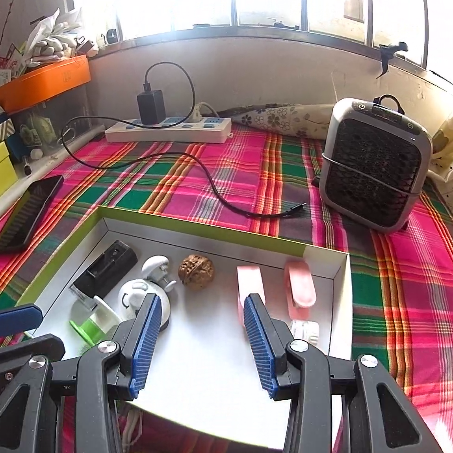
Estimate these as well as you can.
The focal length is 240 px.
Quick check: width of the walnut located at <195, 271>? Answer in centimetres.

2.8

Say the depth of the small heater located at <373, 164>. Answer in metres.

0.189

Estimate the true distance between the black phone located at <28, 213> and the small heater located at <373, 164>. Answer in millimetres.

435

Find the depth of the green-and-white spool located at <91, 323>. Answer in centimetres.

15.3

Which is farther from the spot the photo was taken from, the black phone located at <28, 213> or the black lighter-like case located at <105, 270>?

black phone

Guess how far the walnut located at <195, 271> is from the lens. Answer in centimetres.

18.5

